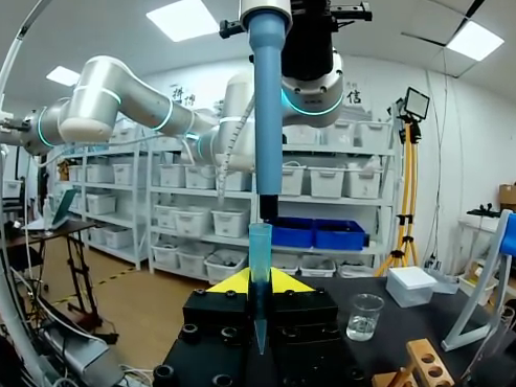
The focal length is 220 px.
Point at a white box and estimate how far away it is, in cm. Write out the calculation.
Pixel: (230, 223)
Edges: (230, 210), (230, 236)
Size in pixels = 236 − 210 = 26 px
Actual size ≈ 24.2 cm
Depth = focal length × actual size / size in pixels = 220 × 24.2 / 26 = 204.8 cm
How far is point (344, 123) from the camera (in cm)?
170.2
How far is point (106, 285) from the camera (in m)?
1.609
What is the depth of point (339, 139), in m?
1.735
